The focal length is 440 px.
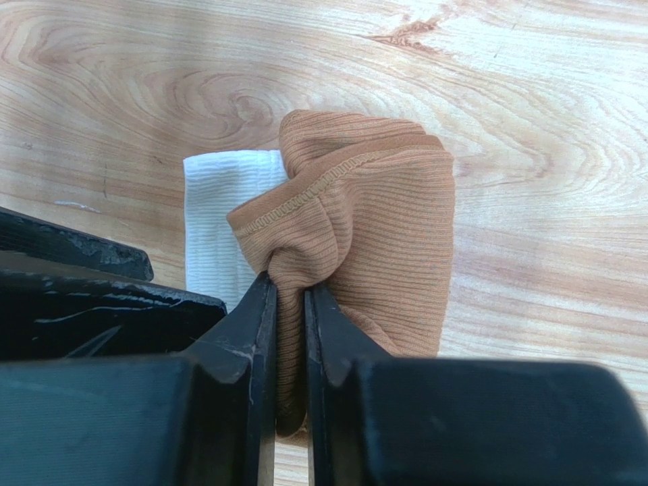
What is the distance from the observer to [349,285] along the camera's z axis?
0.429 ft

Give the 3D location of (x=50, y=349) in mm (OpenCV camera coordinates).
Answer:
(-53, 21, 80)

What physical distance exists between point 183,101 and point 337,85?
0.06 meters

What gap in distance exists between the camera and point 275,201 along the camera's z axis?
0.407 ft

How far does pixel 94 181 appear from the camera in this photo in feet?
0.54

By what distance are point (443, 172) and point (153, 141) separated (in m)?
0.11

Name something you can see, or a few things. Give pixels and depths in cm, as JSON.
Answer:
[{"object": "single underwear", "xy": [376, 223], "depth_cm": 12.7}]

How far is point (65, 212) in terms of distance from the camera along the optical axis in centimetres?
16.4

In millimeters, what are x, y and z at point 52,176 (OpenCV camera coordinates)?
(-107, -26, 163)

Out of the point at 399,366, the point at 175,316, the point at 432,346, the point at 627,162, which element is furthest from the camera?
the point at 627,162

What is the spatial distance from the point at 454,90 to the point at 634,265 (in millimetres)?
94

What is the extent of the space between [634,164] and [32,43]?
0.23 metres

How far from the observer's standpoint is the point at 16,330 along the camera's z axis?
2.85 inches

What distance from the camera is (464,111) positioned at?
163 mm

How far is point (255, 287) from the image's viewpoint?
0.429ft

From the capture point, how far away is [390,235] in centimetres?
13.0

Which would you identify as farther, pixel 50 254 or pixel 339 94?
pixel 339 94
